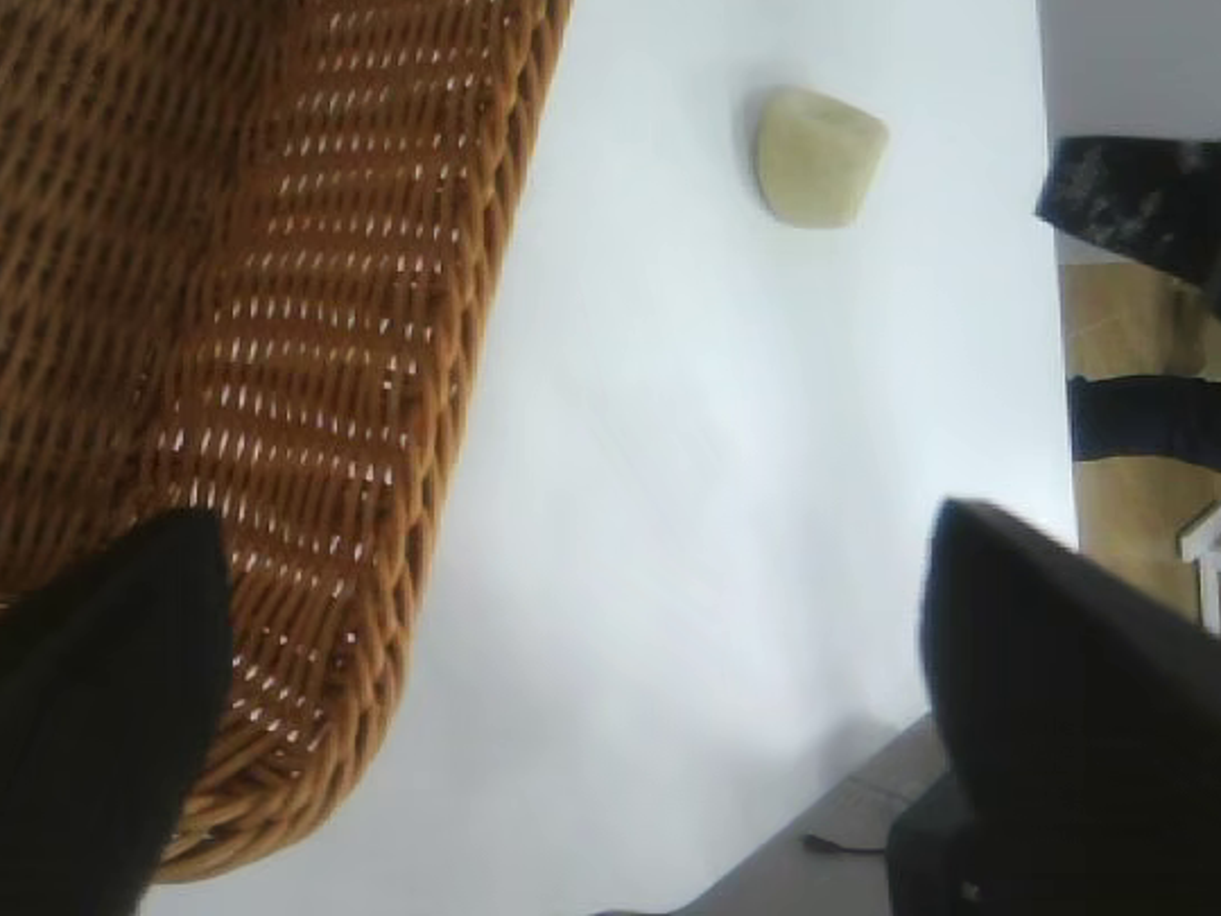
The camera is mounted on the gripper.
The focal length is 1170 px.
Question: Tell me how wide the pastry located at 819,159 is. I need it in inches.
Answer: 2.1 in

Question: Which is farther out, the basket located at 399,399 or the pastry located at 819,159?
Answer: the pastry

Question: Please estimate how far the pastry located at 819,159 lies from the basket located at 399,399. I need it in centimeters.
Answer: 27.9 cm

